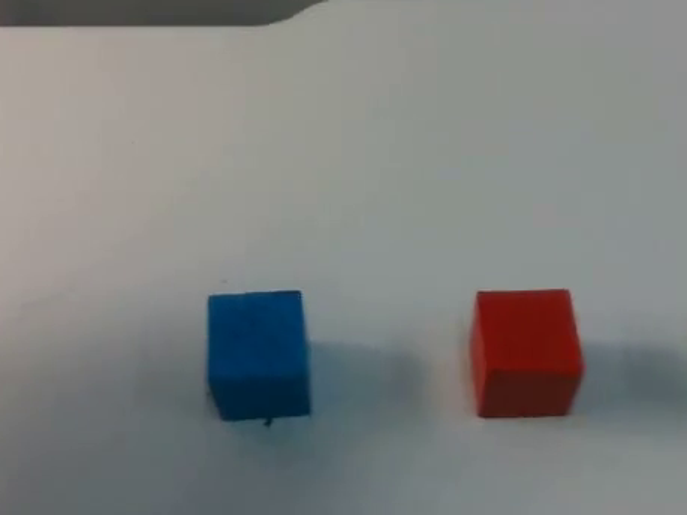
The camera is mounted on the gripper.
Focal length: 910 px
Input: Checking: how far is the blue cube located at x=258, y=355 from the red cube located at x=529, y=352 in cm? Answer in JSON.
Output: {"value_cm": 13.4}
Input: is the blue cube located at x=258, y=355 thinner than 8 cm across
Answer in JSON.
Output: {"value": true}
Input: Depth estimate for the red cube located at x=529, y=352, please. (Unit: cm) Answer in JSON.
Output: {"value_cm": 45.0}
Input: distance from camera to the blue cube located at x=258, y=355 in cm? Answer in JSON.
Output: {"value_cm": 45.2}
